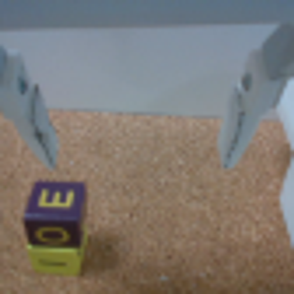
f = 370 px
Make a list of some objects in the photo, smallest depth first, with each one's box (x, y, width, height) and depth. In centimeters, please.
purple letter block: [24, 182, 64, 66]; 24.0 cm
yellow block: [28, 231, 60, 45]; 26.5 cm

